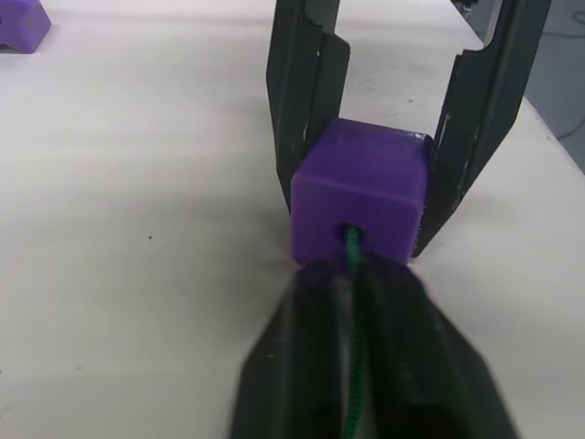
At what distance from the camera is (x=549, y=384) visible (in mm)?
92

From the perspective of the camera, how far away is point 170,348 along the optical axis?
95 mm

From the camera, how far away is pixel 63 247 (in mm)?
115

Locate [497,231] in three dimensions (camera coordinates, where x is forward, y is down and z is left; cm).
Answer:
(12.3, 0.4, -6.1)

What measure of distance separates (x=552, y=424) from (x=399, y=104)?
125 mm

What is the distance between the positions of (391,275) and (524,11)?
0.189 feet

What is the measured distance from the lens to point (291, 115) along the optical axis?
102 millimetres

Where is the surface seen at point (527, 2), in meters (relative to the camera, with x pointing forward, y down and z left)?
(0.081, -0.042, -0.045)

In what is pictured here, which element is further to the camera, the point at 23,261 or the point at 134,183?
the point at 134,183

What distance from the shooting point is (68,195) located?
5.09 inches

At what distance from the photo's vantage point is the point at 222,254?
11.4 cm

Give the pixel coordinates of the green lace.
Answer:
[359, 341]

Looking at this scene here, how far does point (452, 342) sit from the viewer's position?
0.067 metres

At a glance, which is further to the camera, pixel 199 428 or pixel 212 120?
pixel 212 120

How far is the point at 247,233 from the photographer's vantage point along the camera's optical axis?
119 millimetres

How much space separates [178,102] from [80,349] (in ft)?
0.341

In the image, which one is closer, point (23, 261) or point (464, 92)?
point (464, 92)

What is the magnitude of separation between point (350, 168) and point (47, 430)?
8.1 centimetres
